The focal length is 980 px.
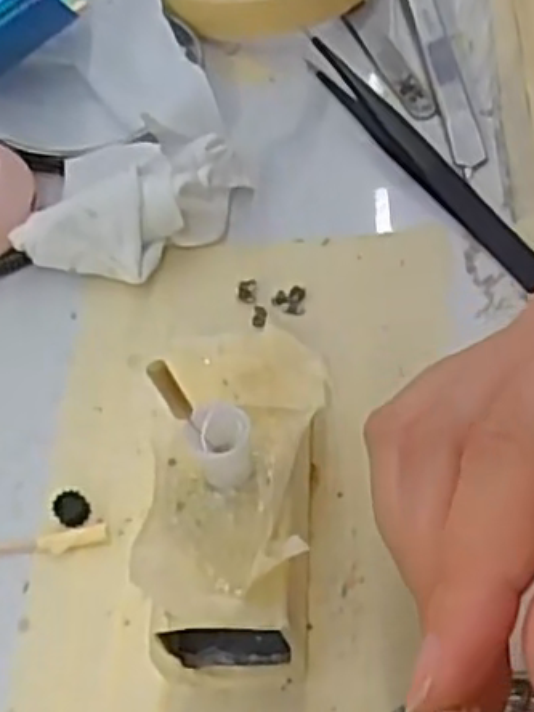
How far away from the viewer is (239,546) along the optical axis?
0.215 meters

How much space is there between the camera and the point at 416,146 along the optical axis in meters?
0.318

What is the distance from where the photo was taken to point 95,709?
0.757 feet

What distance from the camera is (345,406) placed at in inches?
10.63

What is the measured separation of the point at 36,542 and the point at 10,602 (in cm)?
1.6

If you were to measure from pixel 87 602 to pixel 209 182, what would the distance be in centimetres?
13.5

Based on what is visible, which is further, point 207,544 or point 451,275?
point 451,275

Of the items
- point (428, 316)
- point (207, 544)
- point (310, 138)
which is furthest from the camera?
point (310, 138)

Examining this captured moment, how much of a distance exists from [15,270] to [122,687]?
14.1cm

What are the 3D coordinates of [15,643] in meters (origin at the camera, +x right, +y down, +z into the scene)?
(-0.062, 0.072, 0.245)

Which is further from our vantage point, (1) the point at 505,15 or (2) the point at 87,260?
(1) the point at 505,15

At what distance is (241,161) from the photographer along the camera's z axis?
330mm

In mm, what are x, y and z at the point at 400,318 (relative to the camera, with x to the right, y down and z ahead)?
(40, -11, 287)

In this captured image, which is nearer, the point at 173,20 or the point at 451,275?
the point at 451,275

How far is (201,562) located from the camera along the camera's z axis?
0.701 ft

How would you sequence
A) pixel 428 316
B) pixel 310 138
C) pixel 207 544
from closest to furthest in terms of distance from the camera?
pixel 207 544 < pixel 428 316 < pixel 310 138

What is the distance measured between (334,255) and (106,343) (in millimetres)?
74

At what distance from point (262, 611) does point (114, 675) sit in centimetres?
5.2

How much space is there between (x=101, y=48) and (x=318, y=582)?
0.700 feet

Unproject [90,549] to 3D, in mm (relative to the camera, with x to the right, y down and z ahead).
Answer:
(-45, 50, 256)

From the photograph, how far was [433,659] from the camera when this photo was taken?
0.144 meters

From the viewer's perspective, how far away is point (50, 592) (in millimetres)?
251

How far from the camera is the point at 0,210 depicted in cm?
31.0
